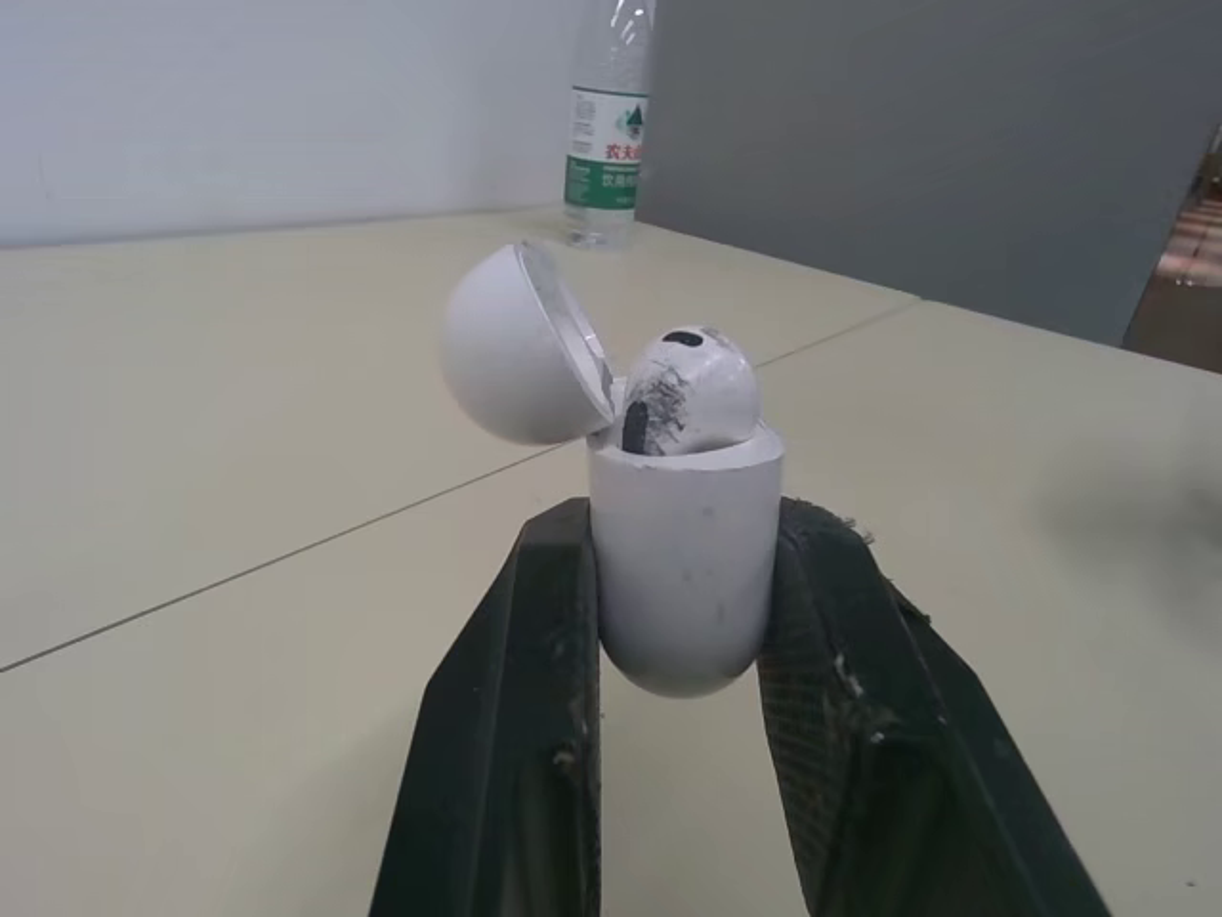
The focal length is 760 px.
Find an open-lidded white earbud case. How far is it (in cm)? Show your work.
Position in the image: (684, 459)
Opposite edges: (520, 244), (759, 646)
Size in the image = sqrt((759 - 520)^2 + (646 - 244)^2) = 468 px
Actual size: about 4.7 cm
Depth = focal length * actual size / size in the image = 760 * 4.7 / 468 = 7.6 cm
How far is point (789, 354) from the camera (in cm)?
49.1
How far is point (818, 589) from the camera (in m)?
0.069
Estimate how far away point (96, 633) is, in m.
0.204
